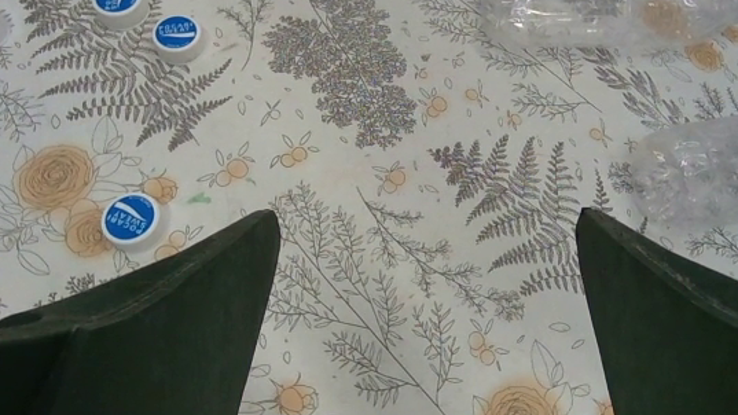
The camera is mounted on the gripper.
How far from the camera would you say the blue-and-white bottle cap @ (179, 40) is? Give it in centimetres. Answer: 33.3
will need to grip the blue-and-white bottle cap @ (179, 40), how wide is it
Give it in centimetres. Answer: 3.0
